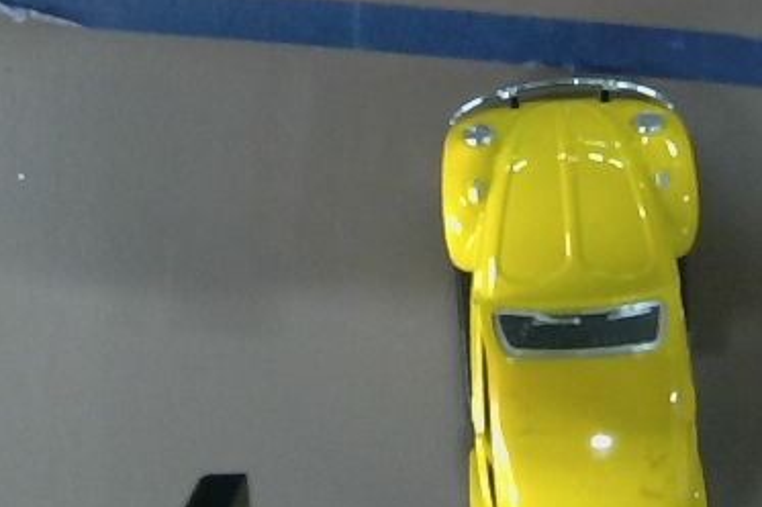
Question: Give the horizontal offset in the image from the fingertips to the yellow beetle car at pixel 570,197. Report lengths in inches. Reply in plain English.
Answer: 0.4 inches to the right.

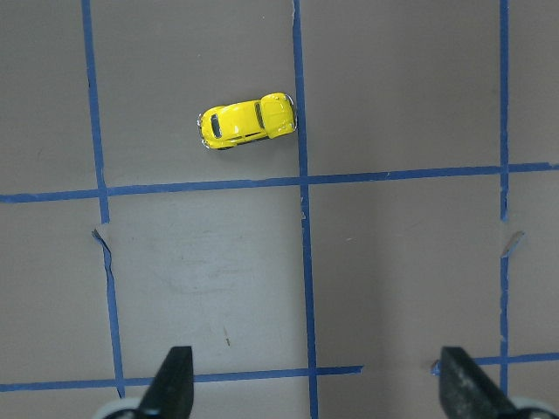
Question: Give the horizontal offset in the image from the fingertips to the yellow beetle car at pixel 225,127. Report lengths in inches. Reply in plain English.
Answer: 3.0 inches to the left.

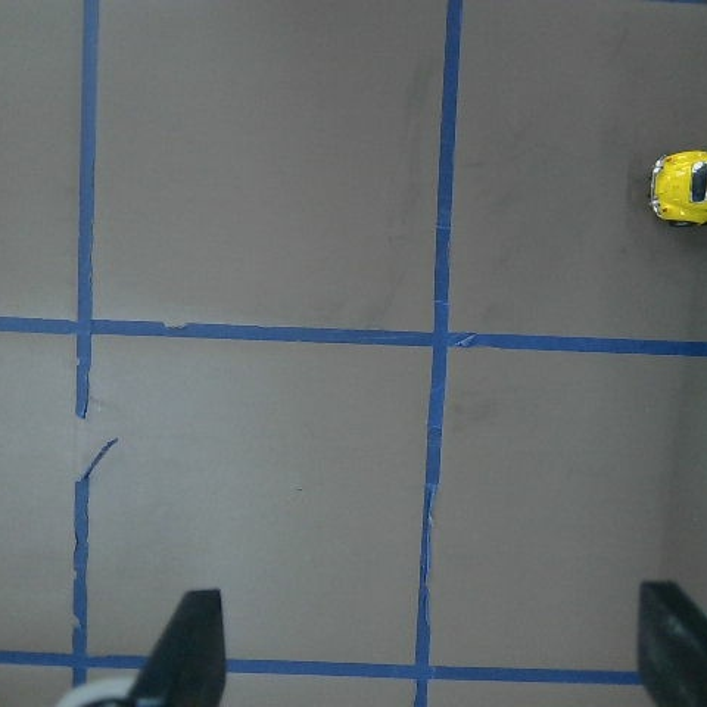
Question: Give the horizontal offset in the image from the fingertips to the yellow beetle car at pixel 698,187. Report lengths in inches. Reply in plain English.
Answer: 7.6 inches to the right.

